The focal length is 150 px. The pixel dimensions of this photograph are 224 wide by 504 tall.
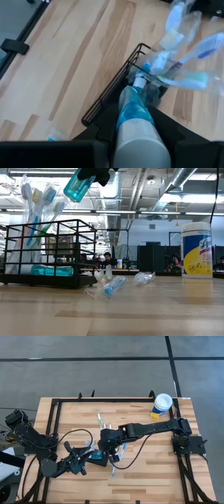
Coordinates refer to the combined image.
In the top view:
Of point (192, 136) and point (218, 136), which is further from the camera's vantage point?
point (218, 136)

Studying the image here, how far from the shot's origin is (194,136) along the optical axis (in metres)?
0.061

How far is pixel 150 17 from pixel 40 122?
0.346 m

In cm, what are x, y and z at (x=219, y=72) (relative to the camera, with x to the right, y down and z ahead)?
(24.2, -2.6, 32.9)

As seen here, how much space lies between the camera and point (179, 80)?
6.51 inches

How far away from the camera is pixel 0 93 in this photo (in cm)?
31.8

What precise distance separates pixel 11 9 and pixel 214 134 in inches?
70.44

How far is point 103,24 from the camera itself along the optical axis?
37.3 cm

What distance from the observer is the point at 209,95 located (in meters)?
0.311

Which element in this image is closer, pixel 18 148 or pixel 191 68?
pixel 18 148

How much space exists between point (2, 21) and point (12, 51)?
4.491 feet

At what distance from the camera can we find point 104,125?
0.071 m

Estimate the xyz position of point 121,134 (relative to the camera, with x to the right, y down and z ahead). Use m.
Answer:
(0.004, 0.022, 0.065)

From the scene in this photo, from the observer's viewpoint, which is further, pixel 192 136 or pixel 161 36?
pixel 161 36

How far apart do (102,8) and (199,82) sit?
0.335m

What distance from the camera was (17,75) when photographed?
33.1cm

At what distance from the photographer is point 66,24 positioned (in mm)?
373

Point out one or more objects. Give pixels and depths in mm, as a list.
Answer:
- tube (134, 119): 74 mm
